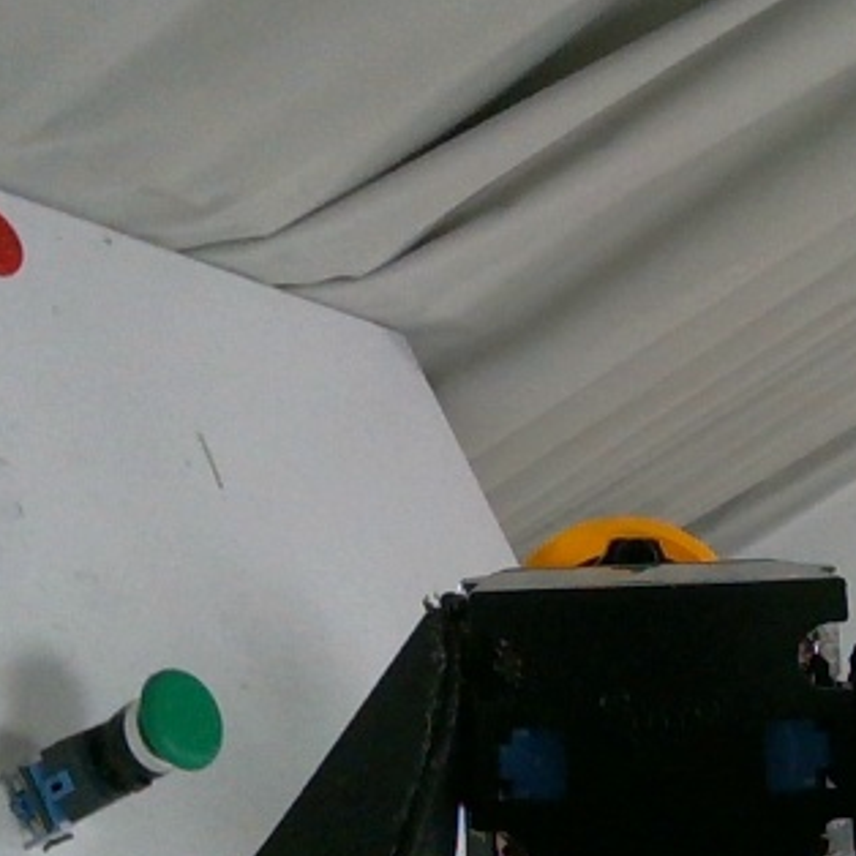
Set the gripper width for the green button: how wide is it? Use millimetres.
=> 30 mm
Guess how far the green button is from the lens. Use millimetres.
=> 386 mm
